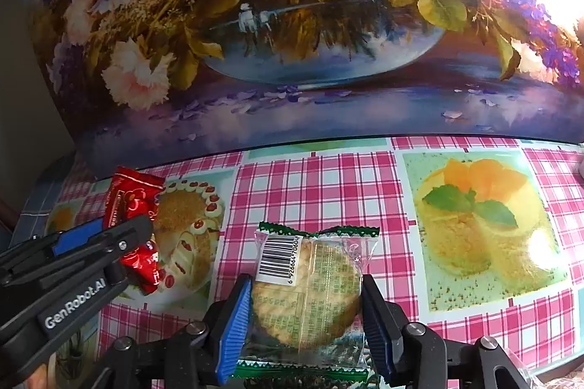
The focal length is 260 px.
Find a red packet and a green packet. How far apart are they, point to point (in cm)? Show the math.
Red packet: pixel (131, 195), depth ≈ 14.6 cm
Green packet: pixel (305, 291), depth ≈ 10.8 cm
Gap in the image plane ≈ 12.6 cm
Depth gap = 14.6 - 10.8 = 3.8 cm
Distance = √(gap in the image plane² + depth gap²) = √(12.6² + 3.8²) = 13.2 cm
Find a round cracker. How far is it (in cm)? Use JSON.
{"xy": [305, 314], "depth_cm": 10.4}
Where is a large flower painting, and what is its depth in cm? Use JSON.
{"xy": [180, 37], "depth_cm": 14.4}
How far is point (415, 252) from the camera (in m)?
0.14
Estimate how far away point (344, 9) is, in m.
0.13
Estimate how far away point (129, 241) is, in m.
0.12
